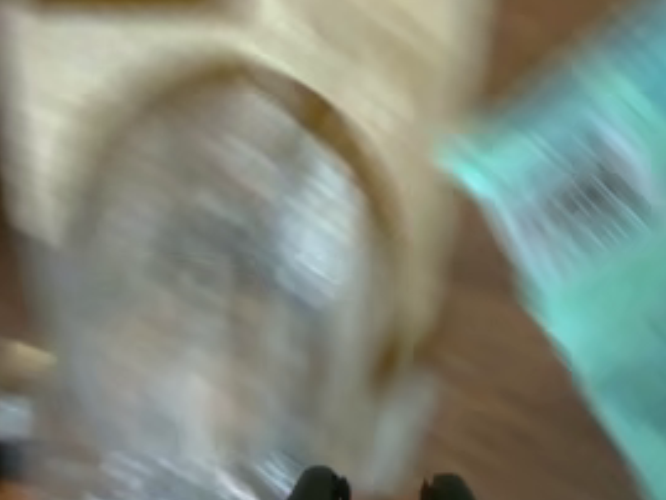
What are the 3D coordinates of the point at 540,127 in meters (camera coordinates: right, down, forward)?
(0.036, -0.021, 0.137)

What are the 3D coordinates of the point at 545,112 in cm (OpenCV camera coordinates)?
(3.7, -2.4, 13.6)

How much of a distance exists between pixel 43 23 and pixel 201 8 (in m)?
0.047

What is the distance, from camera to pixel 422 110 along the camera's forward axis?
5.80 inches

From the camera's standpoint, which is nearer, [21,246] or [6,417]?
[6,417]

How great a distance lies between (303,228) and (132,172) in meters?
0.040

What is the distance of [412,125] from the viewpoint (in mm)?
148

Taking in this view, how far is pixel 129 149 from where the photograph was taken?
0.168 m

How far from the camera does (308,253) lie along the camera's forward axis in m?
0.153

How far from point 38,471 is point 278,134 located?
11.4cm

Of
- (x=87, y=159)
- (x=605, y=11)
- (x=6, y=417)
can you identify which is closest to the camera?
(x=605, y=11)

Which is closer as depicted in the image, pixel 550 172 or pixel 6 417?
pixel 550 172

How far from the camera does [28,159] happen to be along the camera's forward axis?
7.28 inches

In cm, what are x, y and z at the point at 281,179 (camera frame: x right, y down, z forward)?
(-0.9, -1.3, 15.2)

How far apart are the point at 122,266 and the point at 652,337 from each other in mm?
105

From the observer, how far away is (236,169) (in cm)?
15.5

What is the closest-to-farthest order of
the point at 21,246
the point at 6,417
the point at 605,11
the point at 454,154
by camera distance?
the point at 605,11 → the point at 454,154 → the point at 6,417 → the point at 21,246

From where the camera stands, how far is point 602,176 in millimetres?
130

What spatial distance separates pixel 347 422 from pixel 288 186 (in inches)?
1.86

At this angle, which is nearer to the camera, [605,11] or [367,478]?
[605,11]

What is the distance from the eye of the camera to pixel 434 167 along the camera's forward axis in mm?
150

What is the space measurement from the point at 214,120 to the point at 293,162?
0.018 metres

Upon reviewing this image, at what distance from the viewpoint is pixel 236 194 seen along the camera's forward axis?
0.155 meters
